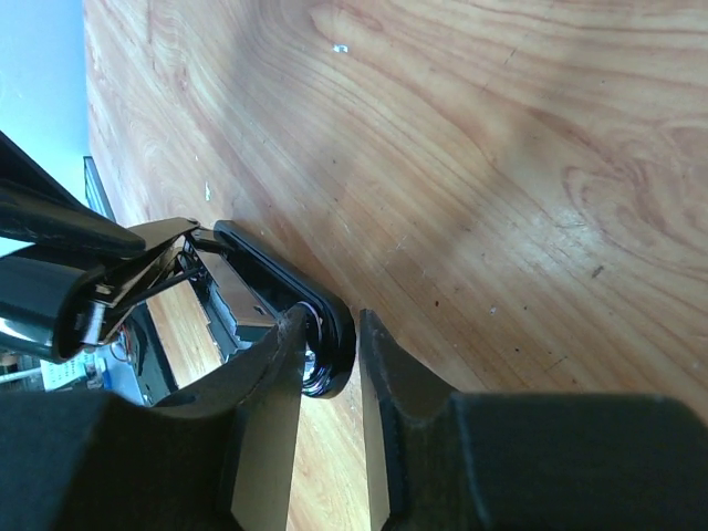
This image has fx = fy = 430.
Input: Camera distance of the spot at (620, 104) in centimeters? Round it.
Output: 9
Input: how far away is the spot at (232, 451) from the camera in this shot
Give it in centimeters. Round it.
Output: 6
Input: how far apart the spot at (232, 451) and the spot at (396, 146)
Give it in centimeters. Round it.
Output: 11
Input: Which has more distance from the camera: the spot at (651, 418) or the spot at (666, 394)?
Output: spot at (666, 394)
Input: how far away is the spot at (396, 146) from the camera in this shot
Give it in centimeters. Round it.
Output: 14
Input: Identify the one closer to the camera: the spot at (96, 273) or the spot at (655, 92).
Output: spot at (655, 92)
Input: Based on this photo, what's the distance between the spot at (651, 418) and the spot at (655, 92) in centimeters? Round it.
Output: 8
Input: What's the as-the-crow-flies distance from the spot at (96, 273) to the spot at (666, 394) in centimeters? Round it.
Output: 15
